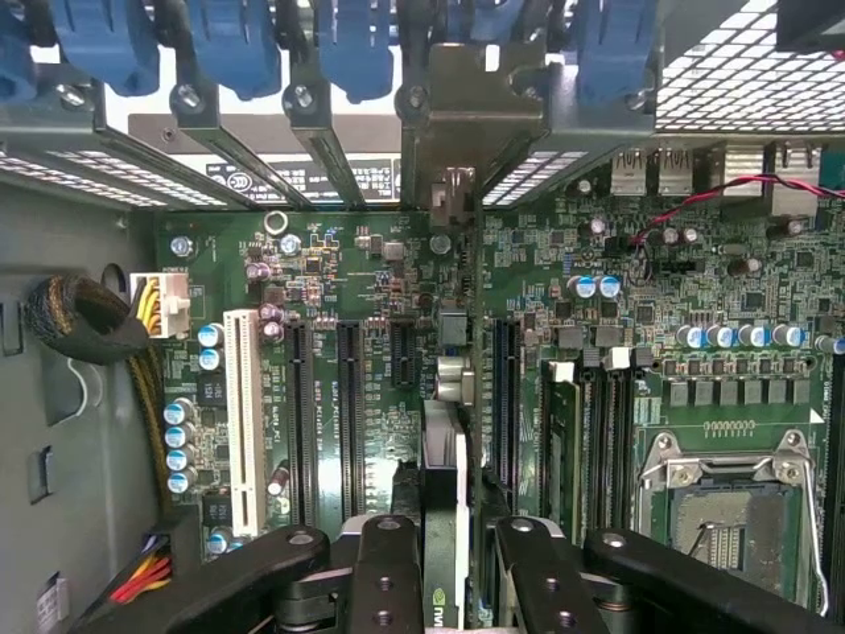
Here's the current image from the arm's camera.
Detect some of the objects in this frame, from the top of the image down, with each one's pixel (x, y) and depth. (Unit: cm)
blue plastic clip: [114, 42]; 7.9 cm
blue plastic clip: [614, 42]; 8.2 cm
blue plastic clip: [235, 46]; 8.0 cm
blue plastic clip: [355, 56]; 8.3 cm
red and black wire: [820, 192]; 14.4 cm
white power connector: [173, 288]; 18.8 cm
black sleeved cable: [78, 317]; 14.3 cm
green computer motherboard: [680, 396]; 21.2 cm
black sleeved cable: [95, 609]; 15.9 cm

